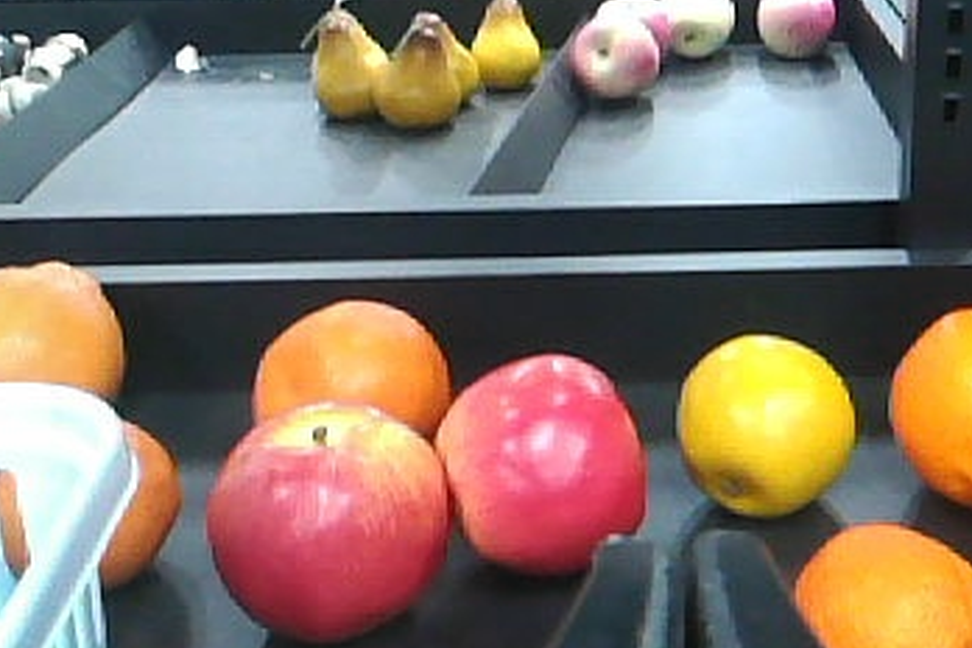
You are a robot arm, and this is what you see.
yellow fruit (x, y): (766, 425)
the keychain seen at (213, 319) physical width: Not in frame
